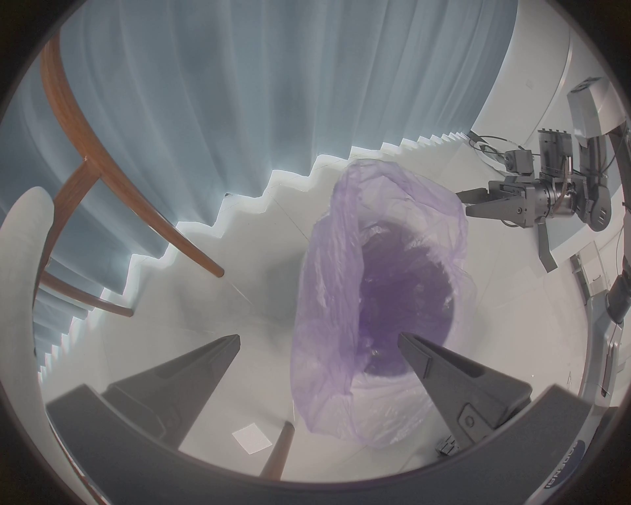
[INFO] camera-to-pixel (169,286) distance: 0.405 metres
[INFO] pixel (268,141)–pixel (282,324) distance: 0.522 metres
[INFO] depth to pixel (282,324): 0.390 metres
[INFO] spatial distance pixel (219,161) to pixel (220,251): 0.260 metres
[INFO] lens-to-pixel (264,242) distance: 0.492 metres
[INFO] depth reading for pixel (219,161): 0.407 metres
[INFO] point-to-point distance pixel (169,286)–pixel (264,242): 0.326 metres
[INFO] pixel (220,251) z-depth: 0.469 metres
